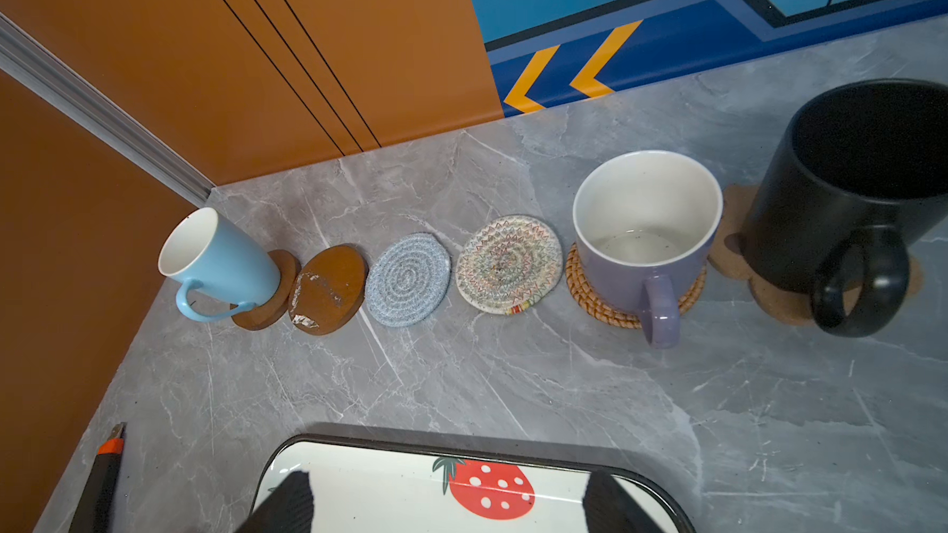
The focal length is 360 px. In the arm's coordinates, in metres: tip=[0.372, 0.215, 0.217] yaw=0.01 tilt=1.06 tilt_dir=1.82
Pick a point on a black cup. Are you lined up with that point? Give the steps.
Black cup: at (871, 171)
Going straight down, the gripper lands at: (559, 504)
Error right in the image ≈ 0.231 m
Error up in the image ≈ 0.169 m
Image right, in the arm's axes = (cos(yaw), sin(yaw)) = (cos(0.01), sin(0.01)) = (1.000, 0.010)
Image up, in the arm's axes = (-sin(yaw), cos(yaw)) = (-0.010, 1.000)
Move = error right × image right + error up × image up = 0.231 × (1.000, 0.010) + 0.169 × (-0.010, 1.000) = (0.229, 0.171) m
Goal = tip + move = (0.372, 0.215) + (0.229, 0.171) = (0.601, 0.386) m
Length of the move = √(0.229² + 0.171²) = 0.286 m
Lined up (within 0.02 m)? 0.286 ≥ 0.02, so no
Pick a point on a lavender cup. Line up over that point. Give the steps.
Lavender cup: at (648, 204)
Going straight down, the gripper lands at: (559, 504)
Error right in the image ≈ 0.105 m
Error up in the image ≈ 0.188 m
Image right, in the arm's axes = (cos(yaw), sin(yaw)) = (cos(0.01), sin(0.01)) = (1.000, 0.010)
Image up, in the arm's axes = (-sin(yaw), cos(yaw)) = (-0.010, 1.000)
Move = error right × image right + error up × image up = 0.105 × (1.000, 0.010) + 0.188 × (-0.010, 1.000) = (0.103, 0.189) m
Goal = tip + move = (0.372, 0.215) + (0.103, 0.189) = (0.475, 0.404) m
Length of the move = √(0.103² + 0.189²) = 0.215 m
Lined up already (within 0.02 m)? 0.215 ≥ 0.02, so no
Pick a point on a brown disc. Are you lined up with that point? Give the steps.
Brown disc: at (328, 293)
Going straight down, the gripper lands at: (559, 504)
Error right in the image ≈ -0.232 m
Error up in the image ≈ 0.206 m
Image right, in the arm's axes = (cos(yaw), sin(yaw)) = (cos(0.01), sin(0.01)) = (1.000, 0.010)
Image up, in the arm's axes = (-sin(yaw), cos(yaw)) = (-0.010, 1.000)
Move = error right × image right + error up × image up = -0.232 × (1.000, 0.010) + 0.206 × (-0.010, 1.000) = (-0.234, 0.204) m
Goal = tip + move = (0.372, 0.215) + (-0.234, 0.204) = (0.138, 0.419) m
Length of the move = √((-0.234)² + 0.204²) = 0.310 m
Lined up (within 0.02 m)? 0.310 ≥ 0.02, so no
